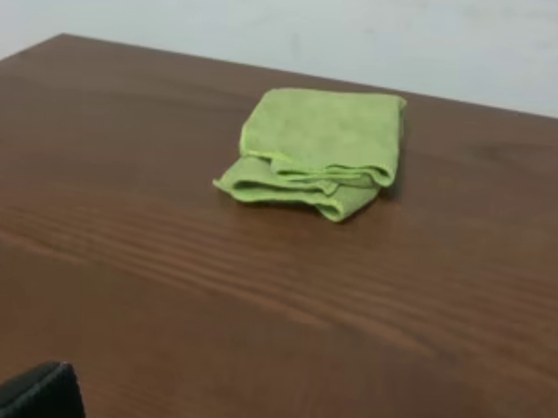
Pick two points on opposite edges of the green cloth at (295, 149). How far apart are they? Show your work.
Actual size ≈ 11.7 cm
Edges: (239, 143), (397, 162)
Size in the image = √((397 − 239)² + (162 − 143)²) = 159 px
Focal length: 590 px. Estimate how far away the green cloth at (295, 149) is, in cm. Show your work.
Distance from the camera = focal length × actual size ÷ size in the image = 590 × 11.7 ÷ 159 = 43.4 cm
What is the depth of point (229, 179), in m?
0.425
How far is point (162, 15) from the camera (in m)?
0.704
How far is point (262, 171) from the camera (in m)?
0.423
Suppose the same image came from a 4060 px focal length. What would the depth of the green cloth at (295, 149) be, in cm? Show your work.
Distance from the camera = focal length × actual size ÷ size in the image = 4060 × 11.7 ÷ 159 = 298.8 cm
